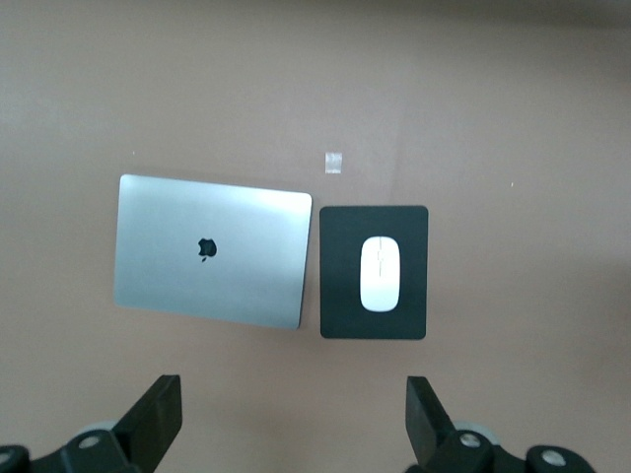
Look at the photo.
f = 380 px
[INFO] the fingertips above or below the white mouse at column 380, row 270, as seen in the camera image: below
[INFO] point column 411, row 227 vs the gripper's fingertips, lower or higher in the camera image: higher
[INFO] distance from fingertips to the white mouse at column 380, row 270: 43.3 centimeters
